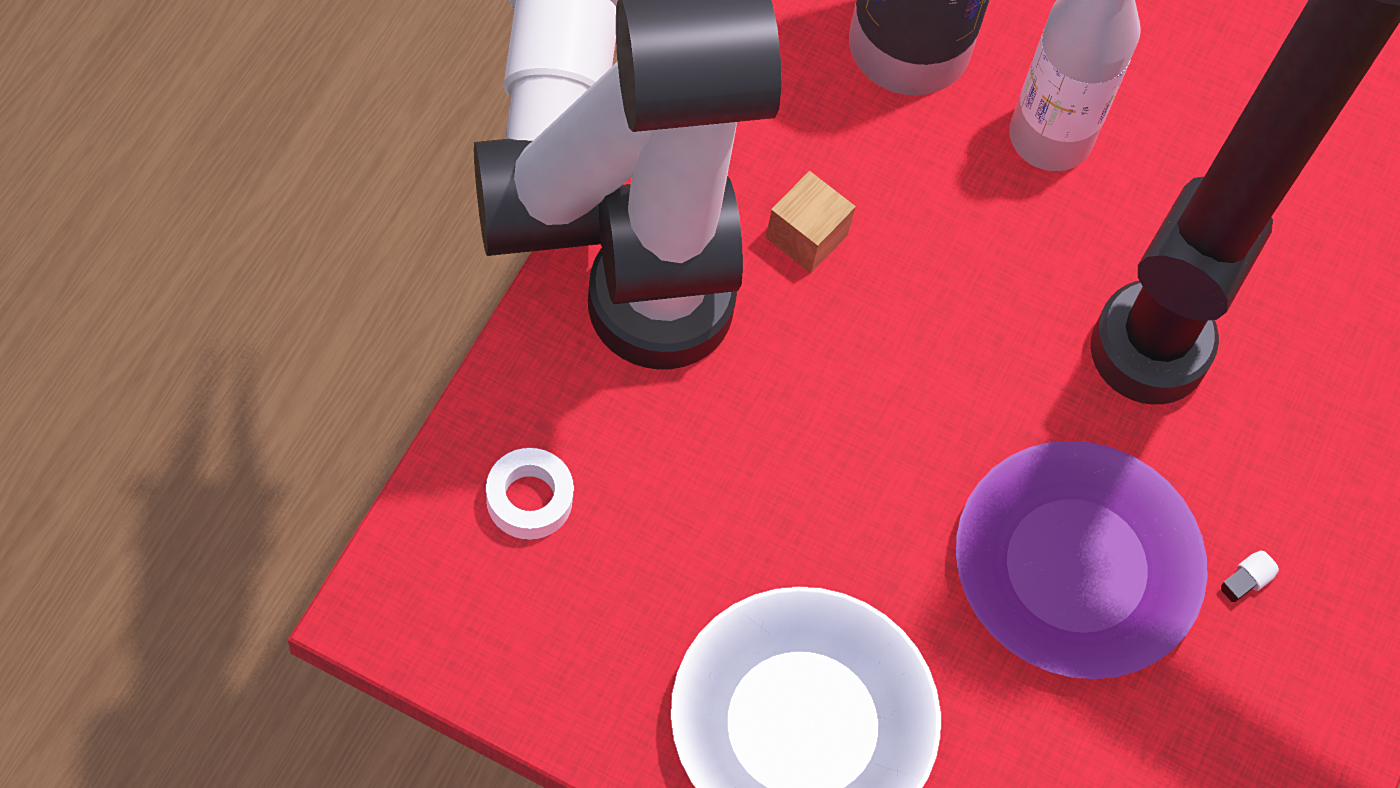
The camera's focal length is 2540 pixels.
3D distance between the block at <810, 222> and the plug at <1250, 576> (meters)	0.4
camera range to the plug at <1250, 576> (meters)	1.6
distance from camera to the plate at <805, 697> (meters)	1.6
